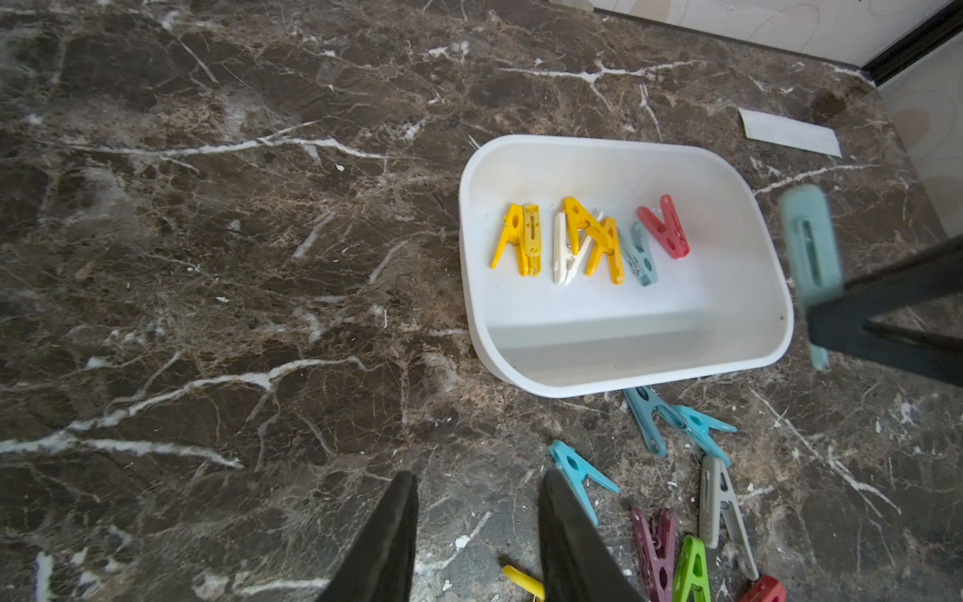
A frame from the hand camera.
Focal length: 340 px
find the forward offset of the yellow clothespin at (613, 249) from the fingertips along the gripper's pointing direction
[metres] Close to 0.213 metres.
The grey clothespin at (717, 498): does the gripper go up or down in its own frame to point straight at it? Shift down.
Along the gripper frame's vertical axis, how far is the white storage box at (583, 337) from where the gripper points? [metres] It's 0.058 metres down in the gripper's frame.
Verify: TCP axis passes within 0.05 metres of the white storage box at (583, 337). Nope
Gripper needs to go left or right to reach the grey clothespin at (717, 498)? Pretty sure it's right.
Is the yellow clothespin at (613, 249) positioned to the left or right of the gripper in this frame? The yellow clothespin at (613, 249)? right.
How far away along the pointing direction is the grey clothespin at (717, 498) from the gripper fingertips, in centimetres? 9.7 centimetres ahead.
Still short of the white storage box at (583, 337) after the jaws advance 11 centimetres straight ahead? Yep
